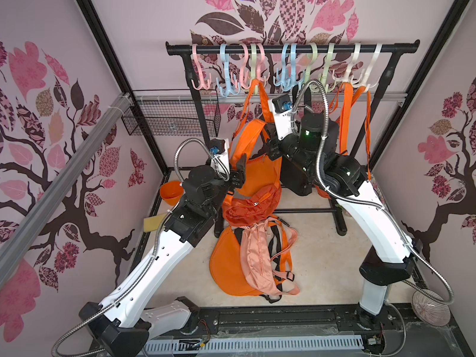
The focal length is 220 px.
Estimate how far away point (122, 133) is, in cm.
85.7
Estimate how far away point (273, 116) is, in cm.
47.8
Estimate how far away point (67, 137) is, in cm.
64.2
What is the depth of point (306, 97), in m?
0.641
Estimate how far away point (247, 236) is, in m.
0.908
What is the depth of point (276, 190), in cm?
80.4
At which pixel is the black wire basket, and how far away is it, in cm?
(200, 117), 71.6 cm
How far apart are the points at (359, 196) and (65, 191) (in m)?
0.743
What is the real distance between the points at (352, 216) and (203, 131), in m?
0.562
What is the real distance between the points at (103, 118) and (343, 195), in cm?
84.3
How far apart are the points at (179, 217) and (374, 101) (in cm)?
67.2
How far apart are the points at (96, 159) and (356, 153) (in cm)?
95.3
